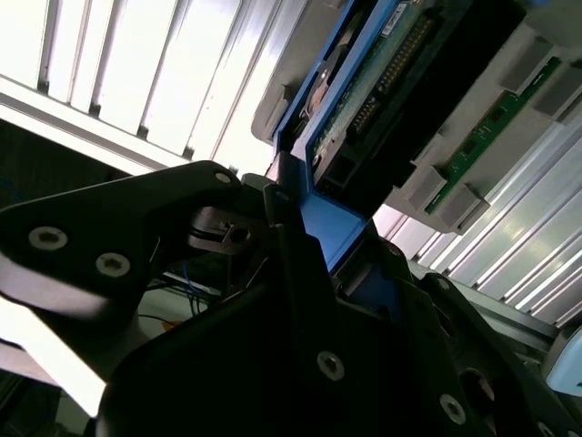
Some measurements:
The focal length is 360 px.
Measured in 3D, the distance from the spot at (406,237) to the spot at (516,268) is 12.3cm.
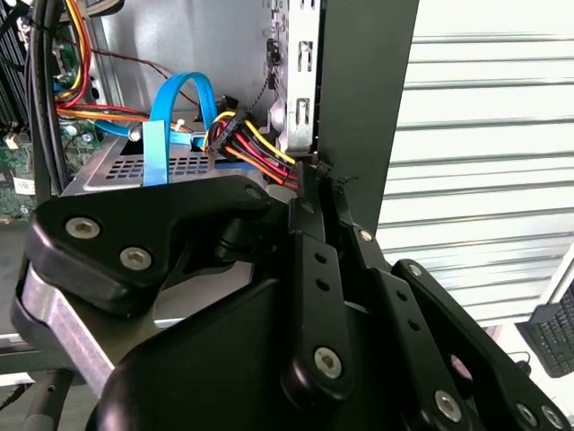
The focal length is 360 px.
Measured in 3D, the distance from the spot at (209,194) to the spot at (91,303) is 4.5cm.
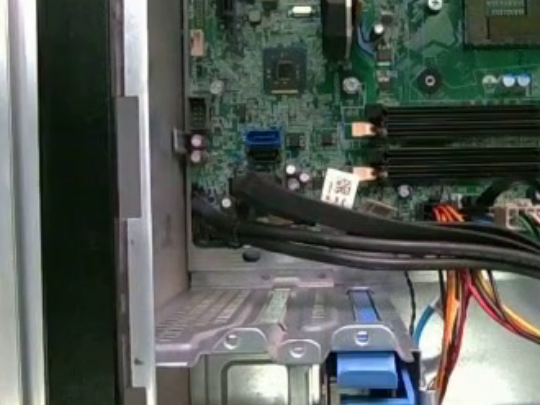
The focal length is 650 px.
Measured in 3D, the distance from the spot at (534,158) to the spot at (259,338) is 18.9cm.
